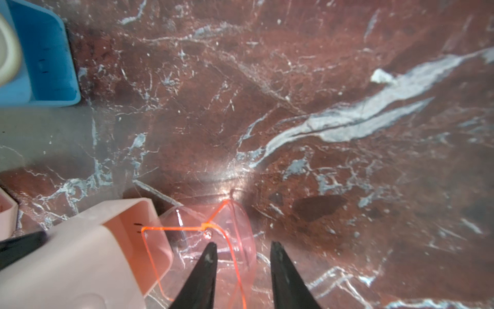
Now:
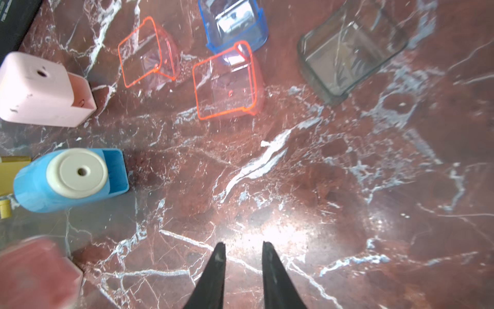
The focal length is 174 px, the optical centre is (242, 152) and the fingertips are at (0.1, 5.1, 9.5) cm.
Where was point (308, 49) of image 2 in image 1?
out of view
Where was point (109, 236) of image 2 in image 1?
[52, 167]
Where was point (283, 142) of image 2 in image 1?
[428, 83]
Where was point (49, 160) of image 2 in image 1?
out of view
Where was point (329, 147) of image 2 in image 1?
out of view
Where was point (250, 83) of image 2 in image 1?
out of view
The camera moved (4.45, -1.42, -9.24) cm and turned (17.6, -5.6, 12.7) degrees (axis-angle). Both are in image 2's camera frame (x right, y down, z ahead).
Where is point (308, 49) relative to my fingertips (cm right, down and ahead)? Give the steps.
Same point in image 1: out of view, so can't triangulate
Depth by eye ≈ 16.0 cm
Right of the camera ≈ 6.1 cm
Down from the camera ≈ -8.8 cm
Offset = (right, down, depth) - fingertips = (6.1, -8.8, 16.0) - (0.1, 5.1, 9.5) = (6.0, -13.9, 6.5) cm
Between the fingers? no
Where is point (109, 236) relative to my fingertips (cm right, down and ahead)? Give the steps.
Same point in image 1: (52, 167)
Lens distortion: small
With the camera's turn undone = (52, 167) rotated by (-17.6, 5.6, -12.7) degrees = (81, 261)
Disparity in x = 81 - 109 = -28 px
Pixels from centre = 81 - 242 = -161 px
Depth = (focal length · move right - pixels from centre · move ahead) / disparity = (174 · 4.45 - (-161) · (-9.24)) / (-28) = (774.3 - 1487.64) / (-28) = -713.34 / (-28) = 25.5 cm
Right of the camera ≈ -19.6 cm
Down from the camera ≈ 11.6 cm
Offset = (right, down, depth) - fingertips = (-19.6, 11.6, 25.5) - (0.1, 5.1, 9.5) = (-19.7, 6.5, 16.0) cm
Between the fingers? no
